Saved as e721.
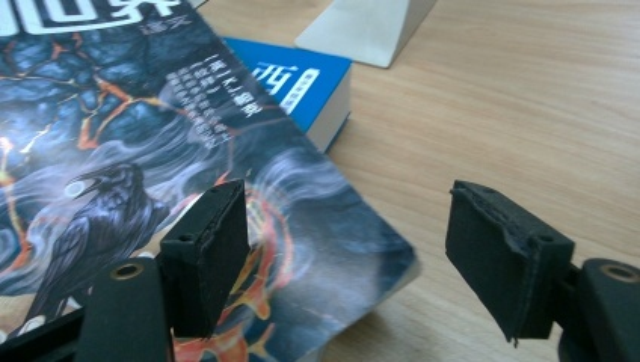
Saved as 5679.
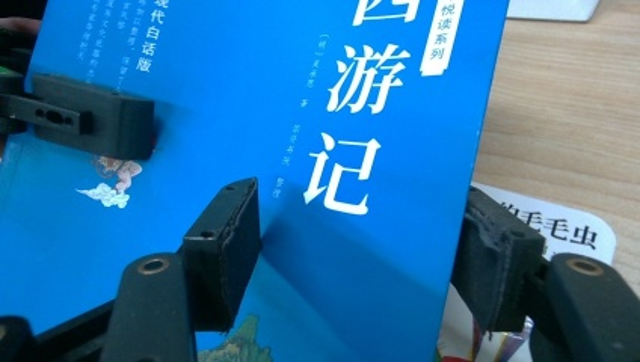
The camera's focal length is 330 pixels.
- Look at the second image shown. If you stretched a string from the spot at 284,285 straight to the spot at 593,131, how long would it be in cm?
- approx 14.9 cm
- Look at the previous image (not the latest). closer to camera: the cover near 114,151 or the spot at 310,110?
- It's the cover near 114,151.
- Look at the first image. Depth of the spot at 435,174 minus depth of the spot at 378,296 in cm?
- Just about 9.7 cm.
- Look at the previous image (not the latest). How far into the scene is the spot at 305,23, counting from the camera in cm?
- Looks like 28.4 cm.
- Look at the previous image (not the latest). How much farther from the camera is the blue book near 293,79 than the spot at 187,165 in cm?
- Around 4.7 cm, I think.
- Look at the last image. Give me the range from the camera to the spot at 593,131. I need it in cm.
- 14.2 cm or so.
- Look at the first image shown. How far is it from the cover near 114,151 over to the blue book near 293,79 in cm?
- The distance is about 8.8 cm.
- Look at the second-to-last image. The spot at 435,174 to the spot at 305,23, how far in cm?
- It comes to 18.6 cm.
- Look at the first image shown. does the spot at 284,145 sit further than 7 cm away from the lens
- yes
